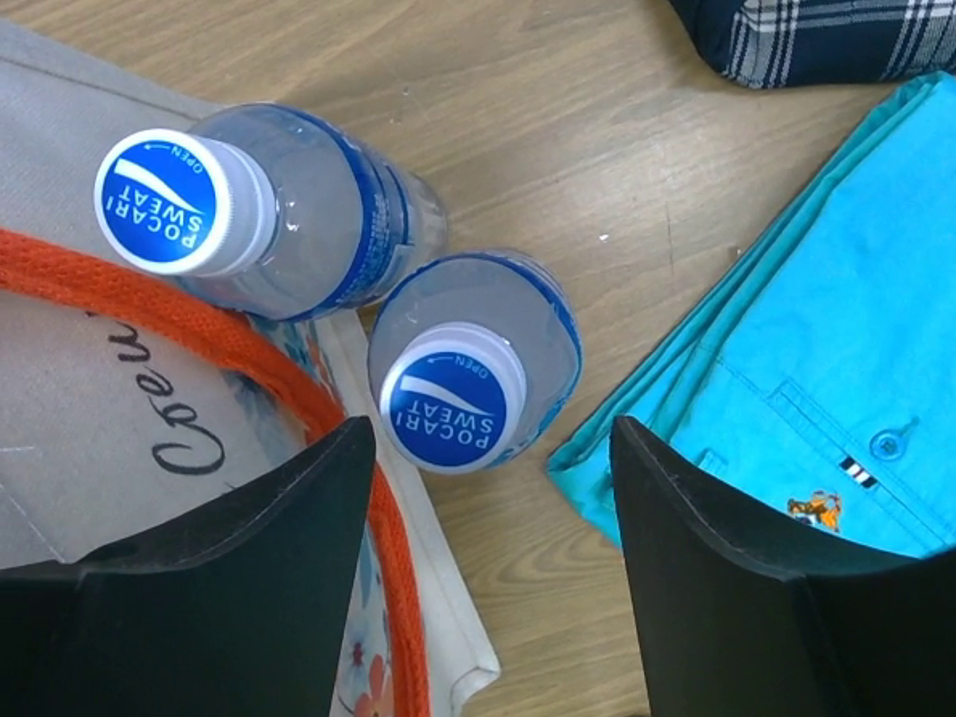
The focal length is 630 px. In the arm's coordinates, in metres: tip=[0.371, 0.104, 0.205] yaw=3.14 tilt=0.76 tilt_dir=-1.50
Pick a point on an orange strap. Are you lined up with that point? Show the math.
Orange strap: pixel (37, 269)
Going straight down, the gripper lands at: (489, 432)
Offset right in the picture ≈ -0.085 m
Offset up in the picture ≈ 0.040 m
Picture right, in the arm's axes = (cos(yaw), sin(yaw)) = (cos(3.14), sin(3.14)) = (-1.000, 0.002)
Picture up, in the arm's axes = (-sin(yaw), cos(yaw)) = (-0.002, -1.000)
Move = offset right × picture right + offset up × picture up = -0.085 × (-1.000, 0.002) + 0.040 × (-0.002, -1.000) = (0.085, -0.040) m
Target = tip + move = (0.371, 0.104) + (0.085, -0.040) = (0.456, 0.064) m
Length of the move = √(0.085² + (-0.040)²) = 0.094 m
Lined up (within 0.02 m)? 0.094 ≥ 0.02, so no
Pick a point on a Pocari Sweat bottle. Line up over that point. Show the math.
Pocari Sweat bottle: pixel (273, 213)
Going straight down, the gripper lands at: (489, 432)
Offset right in the picture ≈ -0.049 m
Offset up in the picture ≈ 0.052 m
Picture right, in the arm's axes = (cos(yaw), sin(yaw)) = (cos(3.14), sin(3.14)) = (-1.000, 0.002)
Picture up, in the arm's axes = (-sin(yaw), cos(yaw)) = (-0.002, -1.000)
Move = offset right × picture right + offset up × picture up = -0.049 × (-1.000, 0.002) + 0.052 × (-0.002, -1.000) = (0.049, -0.052) m
Target = tip + move = (0.371, 0.104) + (0.049, -0.052) = (0.420, 0.052) m
Length of the move = √(0.049² + (-0.052)²) = 0.071 m
Lined up to begin with (within 0.02 m)? 0.071 ≥ 0.02, so no
